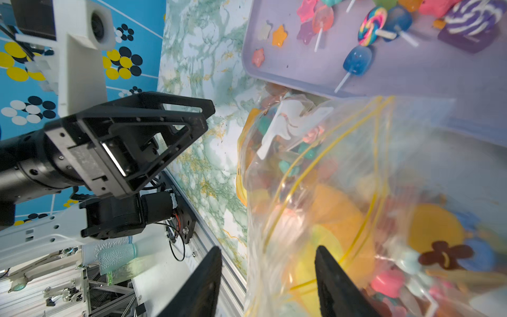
How do I reposition the tool tip sideways and up or down so it's aimed at the lilac plastic tray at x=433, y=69 in inches? Roughly is fine. Right by 5 inches, then up by 3 inches.
Camera-to-lilac plastic tray range in inches? Roughly is fine. Around 5 inches.
